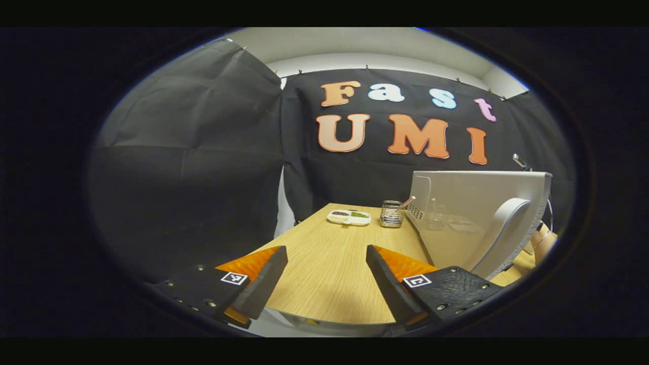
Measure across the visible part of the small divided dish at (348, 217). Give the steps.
Actual size: about 17.3 cm
Edges: (327, 215), (371, 219)
Apparent size = sqrt((371 - 327)^2 + (219 - 215)^2) = 44 px
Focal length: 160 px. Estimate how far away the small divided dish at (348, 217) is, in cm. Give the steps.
Depth = focal length * actual size / apparent size = 160 * 17.3 / 44 = 62.9 cm
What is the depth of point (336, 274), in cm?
27.5
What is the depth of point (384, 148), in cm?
85.2
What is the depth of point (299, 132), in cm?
106.6
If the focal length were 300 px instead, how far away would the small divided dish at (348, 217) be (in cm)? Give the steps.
Depth = focal length * actual size / apparent size = 300 * 17.3 / 44 = 118.0 cm
